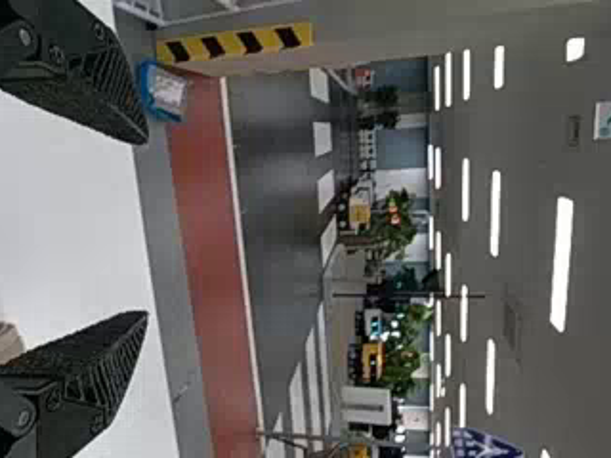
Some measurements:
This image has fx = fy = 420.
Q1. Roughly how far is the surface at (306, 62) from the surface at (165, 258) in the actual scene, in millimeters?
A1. About 1414 millimeters.

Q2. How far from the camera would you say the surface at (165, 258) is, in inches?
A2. About 84.0 inches.

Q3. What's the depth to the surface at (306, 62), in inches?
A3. About 97.6 inches.

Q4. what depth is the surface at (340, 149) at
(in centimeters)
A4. About 988.4 centimeters.

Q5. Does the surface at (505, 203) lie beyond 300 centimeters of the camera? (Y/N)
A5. Y.

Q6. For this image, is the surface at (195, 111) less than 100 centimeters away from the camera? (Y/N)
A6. N.

